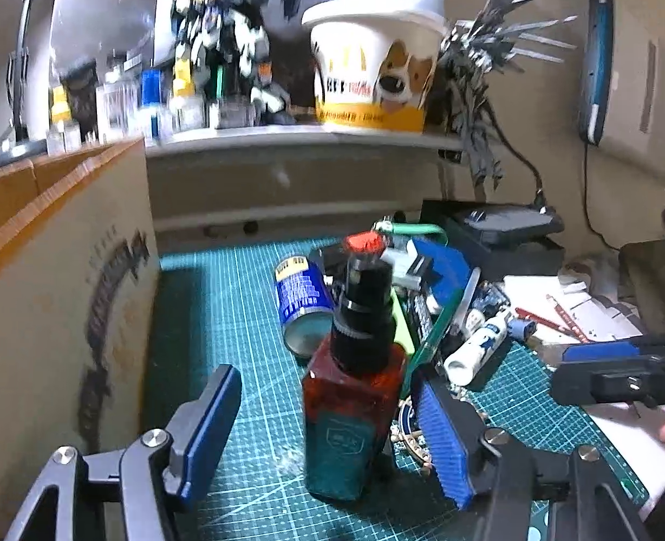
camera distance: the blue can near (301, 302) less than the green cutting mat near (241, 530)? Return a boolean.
False
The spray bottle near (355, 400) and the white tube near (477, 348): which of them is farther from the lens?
The white tube.
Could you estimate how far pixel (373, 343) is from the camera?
About 10.2 centimeters.
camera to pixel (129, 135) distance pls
About 29.1 centimeters.
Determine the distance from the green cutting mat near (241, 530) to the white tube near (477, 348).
About 20.1 centimeters.
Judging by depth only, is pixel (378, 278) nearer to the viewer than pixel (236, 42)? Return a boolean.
True
